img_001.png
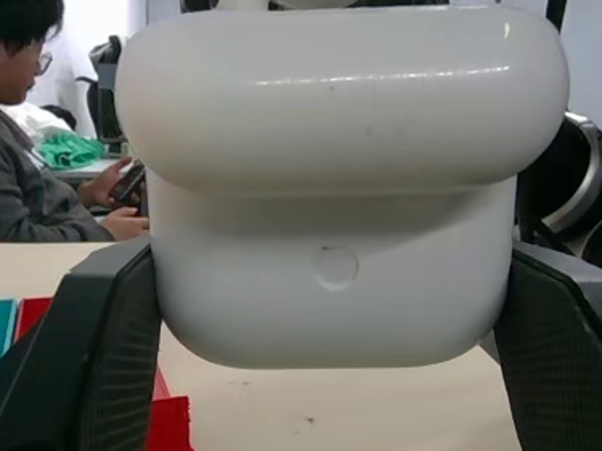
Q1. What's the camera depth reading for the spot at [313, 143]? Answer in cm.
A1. About 7.3 cm

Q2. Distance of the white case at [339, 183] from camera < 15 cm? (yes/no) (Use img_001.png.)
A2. Yes

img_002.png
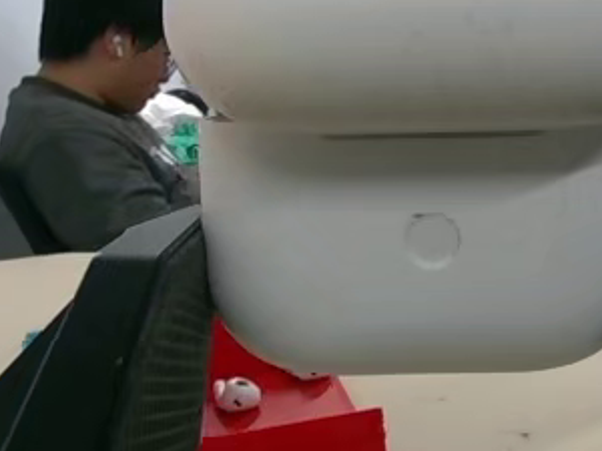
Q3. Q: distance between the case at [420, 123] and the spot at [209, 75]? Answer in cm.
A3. About 2.1 cm

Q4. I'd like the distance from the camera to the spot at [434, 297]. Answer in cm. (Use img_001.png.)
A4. About 8.5 cm

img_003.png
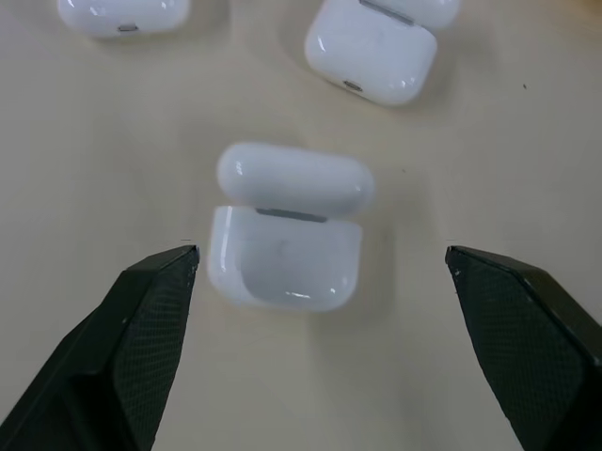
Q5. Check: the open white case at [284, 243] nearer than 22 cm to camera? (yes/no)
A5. Yes

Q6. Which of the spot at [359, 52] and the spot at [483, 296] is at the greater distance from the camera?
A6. The spot at [359, 52]

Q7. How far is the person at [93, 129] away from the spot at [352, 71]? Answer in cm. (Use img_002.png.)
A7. About 92.7 cm

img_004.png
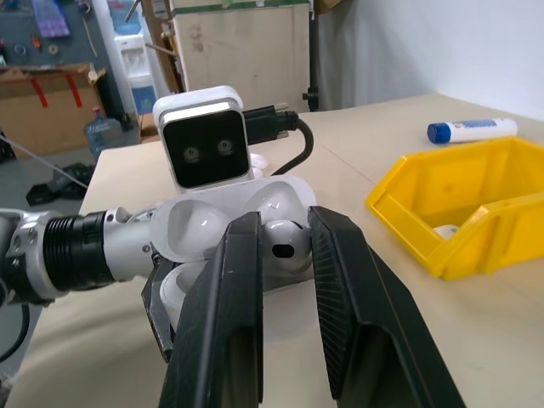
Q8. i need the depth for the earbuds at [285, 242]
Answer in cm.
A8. About 9.8 cm

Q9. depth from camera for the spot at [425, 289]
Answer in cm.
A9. About 27.5 cm

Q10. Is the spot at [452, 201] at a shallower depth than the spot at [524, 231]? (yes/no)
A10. No

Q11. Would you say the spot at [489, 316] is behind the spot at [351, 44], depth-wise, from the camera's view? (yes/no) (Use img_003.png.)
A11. No

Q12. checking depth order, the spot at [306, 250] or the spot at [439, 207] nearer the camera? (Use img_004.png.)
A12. The spot at [306, 250]

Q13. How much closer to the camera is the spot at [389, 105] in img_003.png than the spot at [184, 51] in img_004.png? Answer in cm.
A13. 86.6 cm

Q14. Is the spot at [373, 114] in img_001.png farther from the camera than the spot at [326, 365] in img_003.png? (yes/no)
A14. No

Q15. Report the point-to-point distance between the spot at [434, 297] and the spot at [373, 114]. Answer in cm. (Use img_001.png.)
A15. About 2.8 cm

